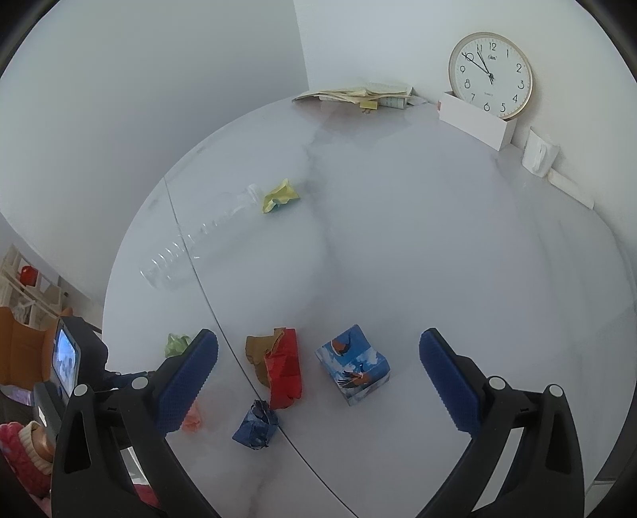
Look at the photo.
Please give distance of the white box at <476, 120> from point <511, 351>. -> 50.8 cm
Which has the larger distance to the camera, point <399, 395> or the white box at <476, 120>? -> the white box at <476, 120>
How much distance separates the camera from the blue wad at <255, 424>? -> 18.4 cm
which is nearer, the yellow paper wad at <279, 195> or the blue printed box at <352, 369> -> the blue printed box
How much is the distance from the blue printed box at <352, 369> to point <466, 203>? -> 31.3 cm
Is point <317, 179> in front of point <250, 161>, as seen from the camera? -> yes
